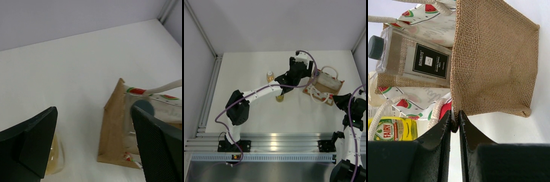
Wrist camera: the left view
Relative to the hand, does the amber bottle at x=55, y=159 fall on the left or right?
Left.
